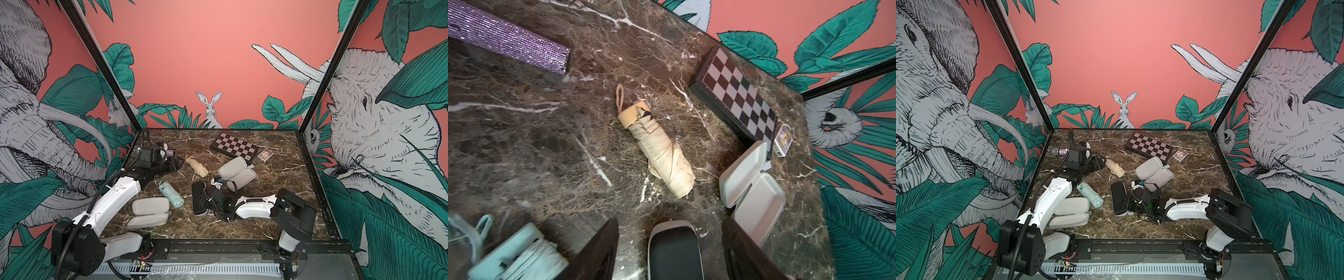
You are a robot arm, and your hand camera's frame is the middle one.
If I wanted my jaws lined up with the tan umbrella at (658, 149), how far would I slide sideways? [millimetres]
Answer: From here, 15 millimetres left.
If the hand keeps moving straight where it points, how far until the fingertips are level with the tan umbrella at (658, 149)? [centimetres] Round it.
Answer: It's 15 centimetres.
